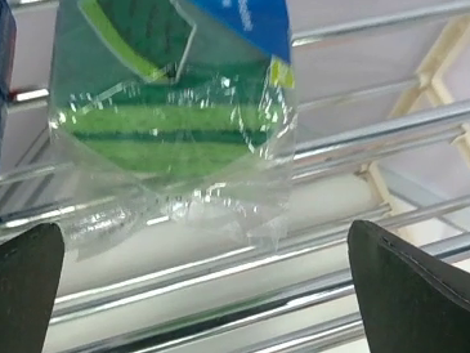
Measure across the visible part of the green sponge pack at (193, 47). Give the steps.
True size ≈ 7.2 cm
Edge pixels: (54, 47), (289, 47)
Apparent size = 289 - 54 = 235 px
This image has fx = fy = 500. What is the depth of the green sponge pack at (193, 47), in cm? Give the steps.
Depth = focal length × true size / apparent size = 500 × 7.2 / 235 = 15.3 cm
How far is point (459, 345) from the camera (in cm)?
8.5
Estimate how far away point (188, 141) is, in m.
0.153
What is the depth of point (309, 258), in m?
0.548
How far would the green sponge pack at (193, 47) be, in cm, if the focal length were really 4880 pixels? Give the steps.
Depth = focal length × true size / apparent size = 4880 × 7.2 / 235 = 149.5 cm
